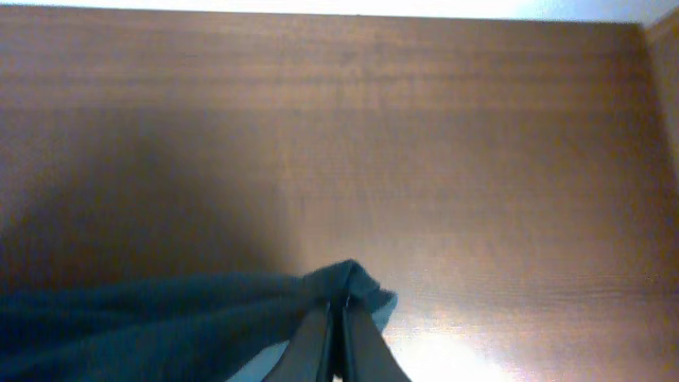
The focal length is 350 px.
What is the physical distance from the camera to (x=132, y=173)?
0.433 meters

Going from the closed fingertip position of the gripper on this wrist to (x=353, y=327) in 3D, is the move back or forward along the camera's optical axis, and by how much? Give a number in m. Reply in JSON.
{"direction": "back", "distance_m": 0.022}

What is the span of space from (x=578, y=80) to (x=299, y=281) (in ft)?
1.654

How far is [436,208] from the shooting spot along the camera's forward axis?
0.455m

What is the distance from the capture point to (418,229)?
447 millimetres

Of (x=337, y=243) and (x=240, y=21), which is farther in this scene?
(x=240, y=21)

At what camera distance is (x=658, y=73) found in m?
0.524

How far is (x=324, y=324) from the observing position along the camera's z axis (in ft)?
0.246

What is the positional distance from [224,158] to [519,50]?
461mm

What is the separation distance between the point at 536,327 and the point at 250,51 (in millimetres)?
527

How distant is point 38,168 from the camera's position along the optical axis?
42.5 cm

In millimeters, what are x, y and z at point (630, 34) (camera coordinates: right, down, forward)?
(466, -246, 540)

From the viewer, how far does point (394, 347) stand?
0.416 metres

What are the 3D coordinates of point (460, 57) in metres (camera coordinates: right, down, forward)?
(0.184, -0.195, 0.505)

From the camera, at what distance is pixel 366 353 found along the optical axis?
62 millimetres

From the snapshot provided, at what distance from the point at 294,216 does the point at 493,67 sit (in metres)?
0.365

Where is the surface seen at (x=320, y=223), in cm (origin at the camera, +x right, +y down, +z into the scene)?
(-2.0, 4.3, 43.9)

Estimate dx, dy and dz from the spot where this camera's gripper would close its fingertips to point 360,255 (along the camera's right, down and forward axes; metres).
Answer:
(0.030, 0.048, 0.340)

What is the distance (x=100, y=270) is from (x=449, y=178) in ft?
1.482

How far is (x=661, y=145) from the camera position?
1.650 ft

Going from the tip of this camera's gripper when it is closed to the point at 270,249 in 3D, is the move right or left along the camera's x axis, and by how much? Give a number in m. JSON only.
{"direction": "left", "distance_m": 0.082}

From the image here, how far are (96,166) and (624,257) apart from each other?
70.6 cm

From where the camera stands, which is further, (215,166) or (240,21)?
(240,21)

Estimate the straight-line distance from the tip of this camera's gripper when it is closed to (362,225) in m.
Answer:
0.350

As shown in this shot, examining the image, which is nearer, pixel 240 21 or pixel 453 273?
pixel 453 273
